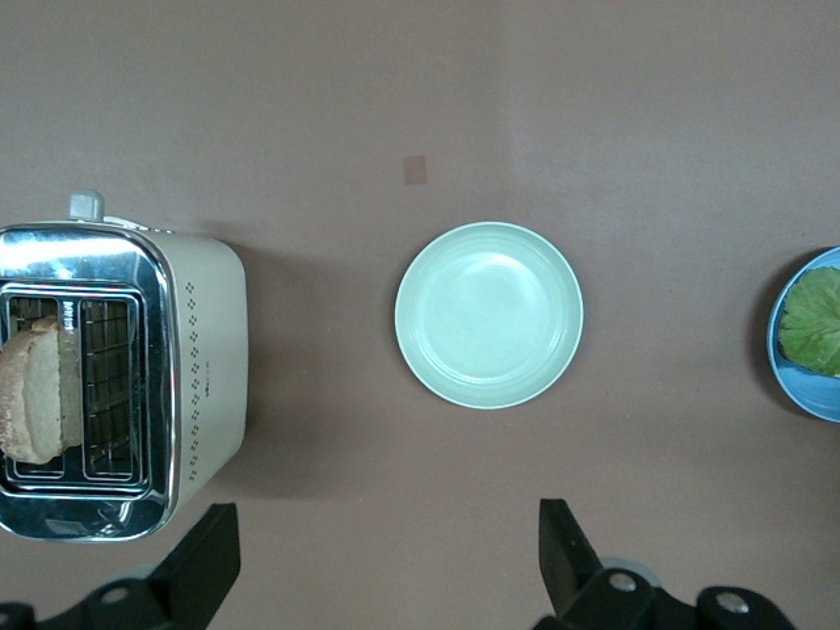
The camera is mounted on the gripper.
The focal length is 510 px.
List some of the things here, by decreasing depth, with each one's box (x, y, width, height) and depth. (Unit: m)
1. blue bowl: [766, 247, 74, 176], 0.558 m
2. light green plate: [395, 222, 189, 188], 0.553 m
3. green lettuce leaf: [778, 268, 62, 107], 0.532 m
4. silver toaster: [0, 190, 248, 351], 0.376 m
5. bread slice: [0, 316, 83, 149], 0.352 m

